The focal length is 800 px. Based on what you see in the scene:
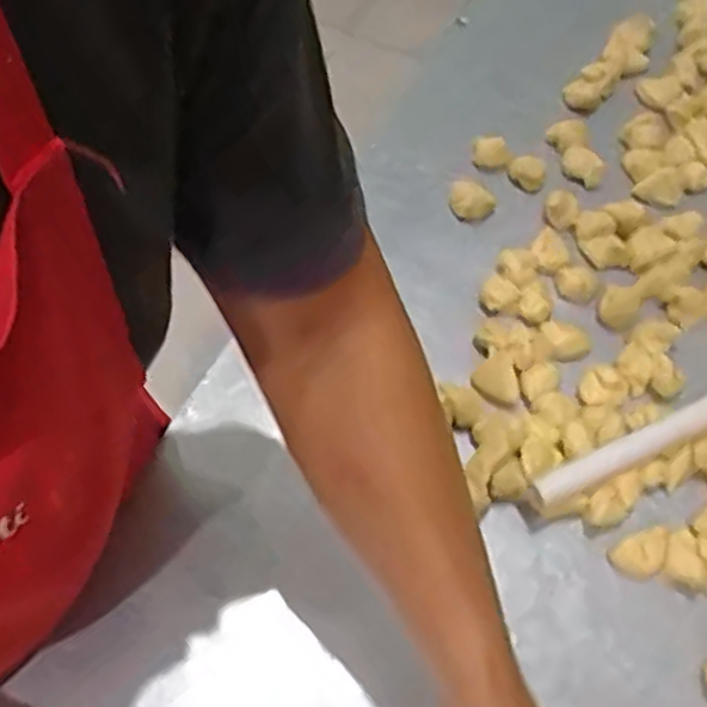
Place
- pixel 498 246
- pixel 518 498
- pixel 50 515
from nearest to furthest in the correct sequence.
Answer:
pixel 50 515 → pixel 518 498 → pixel 498 246

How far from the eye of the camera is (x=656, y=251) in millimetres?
720

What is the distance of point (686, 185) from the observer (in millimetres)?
771

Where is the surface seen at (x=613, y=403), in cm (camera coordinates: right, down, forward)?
(19.6, 4.0, 63.5)

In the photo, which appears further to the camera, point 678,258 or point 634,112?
point 634,112

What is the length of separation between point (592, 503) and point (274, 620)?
0.242 m

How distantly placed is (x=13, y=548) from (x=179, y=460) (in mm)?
266

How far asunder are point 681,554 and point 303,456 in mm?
307

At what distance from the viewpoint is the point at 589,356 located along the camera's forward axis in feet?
2.230

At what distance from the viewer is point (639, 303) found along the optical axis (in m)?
0.696

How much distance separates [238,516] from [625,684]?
289 millimetres

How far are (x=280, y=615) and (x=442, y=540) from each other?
7.14 inches

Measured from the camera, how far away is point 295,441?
16.94 inches

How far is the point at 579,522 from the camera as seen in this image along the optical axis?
587 millimetres

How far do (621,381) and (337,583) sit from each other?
0.274 meters

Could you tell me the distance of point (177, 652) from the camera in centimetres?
52.2

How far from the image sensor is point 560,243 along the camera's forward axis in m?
0.719

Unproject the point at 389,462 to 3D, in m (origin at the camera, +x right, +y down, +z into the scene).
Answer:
(0.018, 0.056, 0.409)

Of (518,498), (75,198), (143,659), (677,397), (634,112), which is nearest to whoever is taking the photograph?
(75,198)

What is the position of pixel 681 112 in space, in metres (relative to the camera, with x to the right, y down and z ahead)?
(0.300, -0.218, 0.810)

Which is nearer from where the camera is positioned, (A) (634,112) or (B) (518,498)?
(B) (518,498)

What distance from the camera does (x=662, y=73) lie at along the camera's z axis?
2.805 ft

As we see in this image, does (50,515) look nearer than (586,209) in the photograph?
Yes
